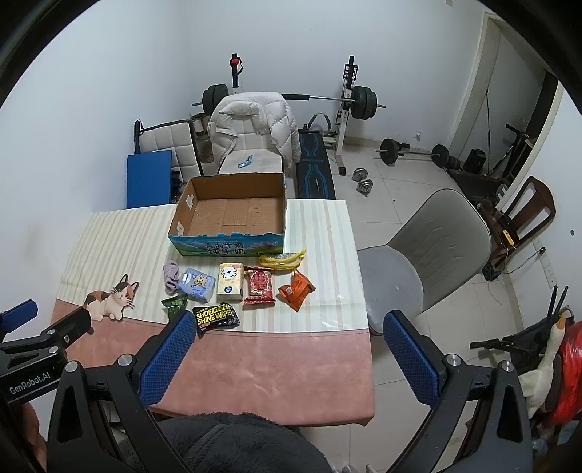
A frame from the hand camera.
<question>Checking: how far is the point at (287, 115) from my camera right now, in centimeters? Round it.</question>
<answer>Close to 130 cm.</answer>
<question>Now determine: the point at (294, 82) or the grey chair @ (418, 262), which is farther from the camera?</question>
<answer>The point at (294, 82), it's more distant.</answer>
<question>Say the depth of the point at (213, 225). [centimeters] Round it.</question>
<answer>Maybe 72 cm.</answer>
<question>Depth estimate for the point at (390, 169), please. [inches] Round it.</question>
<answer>I'd estimate 84 in.</answer>
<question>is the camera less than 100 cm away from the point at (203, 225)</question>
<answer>yes</answer>
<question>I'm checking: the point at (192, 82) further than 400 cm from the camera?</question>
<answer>no</answer>
